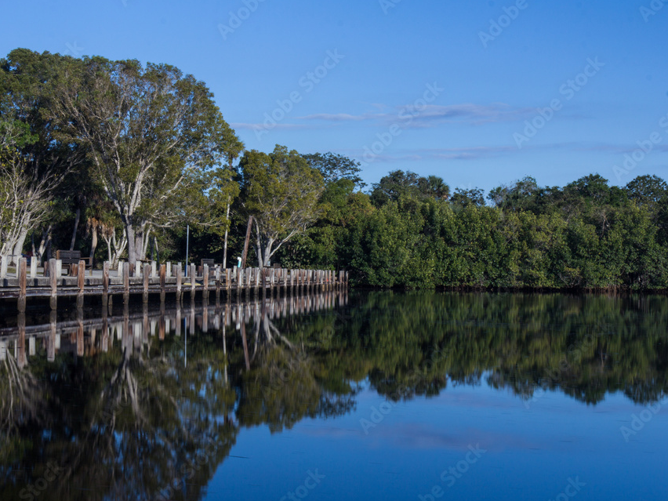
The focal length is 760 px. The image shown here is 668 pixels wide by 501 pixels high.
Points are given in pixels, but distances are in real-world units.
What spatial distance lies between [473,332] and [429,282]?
37488 millimetres

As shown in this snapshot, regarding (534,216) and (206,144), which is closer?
(206,144)

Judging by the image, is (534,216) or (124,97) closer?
(124,97)

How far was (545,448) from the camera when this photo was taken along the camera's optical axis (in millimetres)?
9136

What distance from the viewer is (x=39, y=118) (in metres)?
37.2

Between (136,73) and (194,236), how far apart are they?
26032 millimetres

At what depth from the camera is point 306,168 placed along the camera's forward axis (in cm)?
5254

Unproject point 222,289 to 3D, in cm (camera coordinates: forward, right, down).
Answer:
(3685, -540, 189)

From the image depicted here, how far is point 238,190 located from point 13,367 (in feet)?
95.0

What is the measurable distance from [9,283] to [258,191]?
28.5 m

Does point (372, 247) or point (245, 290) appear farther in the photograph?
point (372, 247)

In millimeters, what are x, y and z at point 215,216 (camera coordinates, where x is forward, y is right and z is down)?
(41149, -6404, -1817)

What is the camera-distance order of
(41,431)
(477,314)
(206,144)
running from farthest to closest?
(206,144) → (477,314) → (41,431)

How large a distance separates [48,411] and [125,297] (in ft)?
53.7

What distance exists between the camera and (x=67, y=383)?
1184 centimetres

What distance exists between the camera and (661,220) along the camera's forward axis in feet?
202

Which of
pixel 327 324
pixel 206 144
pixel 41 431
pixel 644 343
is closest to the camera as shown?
pixel 41 431

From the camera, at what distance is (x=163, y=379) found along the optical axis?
12.7 meters

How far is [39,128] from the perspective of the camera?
37.4m

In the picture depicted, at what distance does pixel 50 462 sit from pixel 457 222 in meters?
56.4

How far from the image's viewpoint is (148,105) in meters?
34.6

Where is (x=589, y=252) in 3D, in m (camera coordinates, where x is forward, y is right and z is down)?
(59.97, 20.25, 0.13)

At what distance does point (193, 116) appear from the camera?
3626 cm
